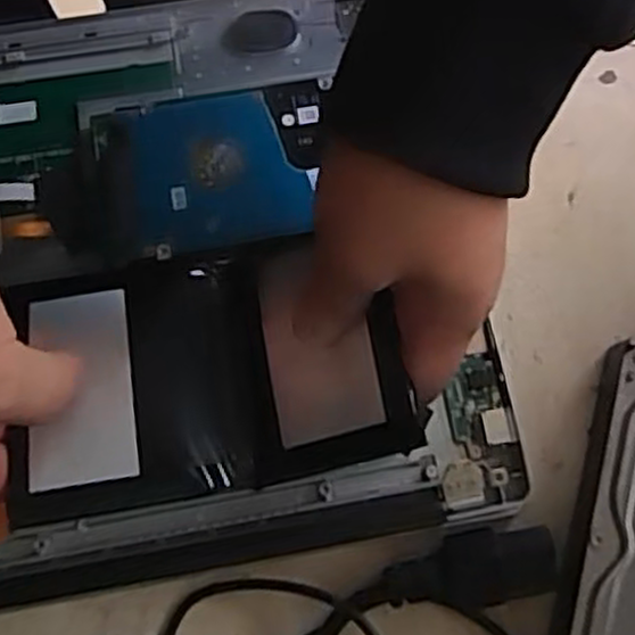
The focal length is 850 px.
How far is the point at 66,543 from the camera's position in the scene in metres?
0.322

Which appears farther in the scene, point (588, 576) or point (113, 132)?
point (113, 132)

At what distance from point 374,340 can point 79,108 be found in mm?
164

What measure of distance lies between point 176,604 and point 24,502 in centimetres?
6.7

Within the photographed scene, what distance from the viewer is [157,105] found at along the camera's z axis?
34.8 cm

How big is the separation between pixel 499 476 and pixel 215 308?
0.122 metres

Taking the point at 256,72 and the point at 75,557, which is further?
the point at 256,72

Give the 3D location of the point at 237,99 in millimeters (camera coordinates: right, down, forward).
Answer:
(-34, -94, 350)

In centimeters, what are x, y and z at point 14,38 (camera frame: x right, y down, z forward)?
(-13.4, -12.3, 35.7)

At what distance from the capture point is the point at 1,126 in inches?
13.89

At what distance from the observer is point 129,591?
33.1cm

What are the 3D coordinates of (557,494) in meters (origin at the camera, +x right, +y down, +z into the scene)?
(0.091, 0.064, 0.339)

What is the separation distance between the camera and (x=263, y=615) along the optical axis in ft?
1.080

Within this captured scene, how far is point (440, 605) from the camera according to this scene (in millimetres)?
330

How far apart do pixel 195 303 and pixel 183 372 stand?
0.027 metres

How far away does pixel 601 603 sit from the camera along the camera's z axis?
1.018ft

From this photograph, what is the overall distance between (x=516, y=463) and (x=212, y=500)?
111 millimetres

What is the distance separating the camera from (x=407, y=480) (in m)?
0.327

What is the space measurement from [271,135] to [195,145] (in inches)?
1.26

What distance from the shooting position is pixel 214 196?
341mm
